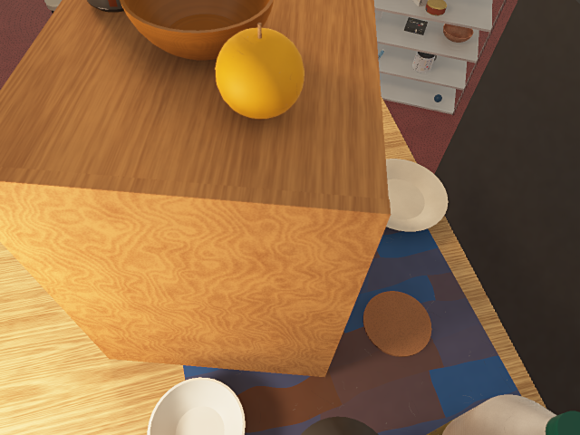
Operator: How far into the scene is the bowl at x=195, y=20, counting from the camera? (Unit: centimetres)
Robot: Approx. 40.4 centimeters
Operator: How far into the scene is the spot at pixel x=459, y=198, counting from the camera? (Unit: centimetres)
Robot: Approx. 127.4 centimeters
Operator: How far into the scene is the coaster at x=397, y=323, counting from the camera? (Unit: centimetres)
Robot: Approx. 65.7 centimeters
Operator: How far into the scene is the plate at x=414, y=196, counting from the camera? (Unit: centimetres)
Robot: Approx. 79.9 centimeters
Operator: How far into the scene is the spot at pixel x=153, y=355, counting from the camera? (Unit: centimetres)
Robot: Approx. 58.6 centimeters
